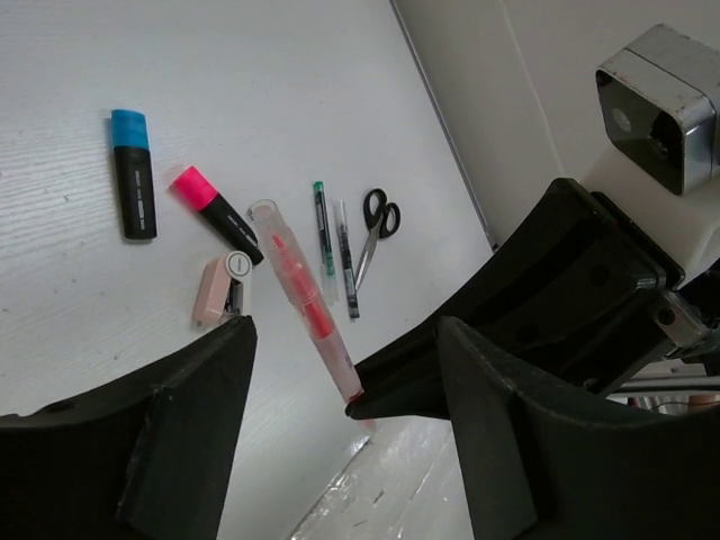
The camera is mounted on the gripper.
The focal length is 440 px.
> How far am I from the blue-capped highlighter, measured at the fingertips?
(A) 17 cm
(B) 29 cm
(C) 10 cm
(B)
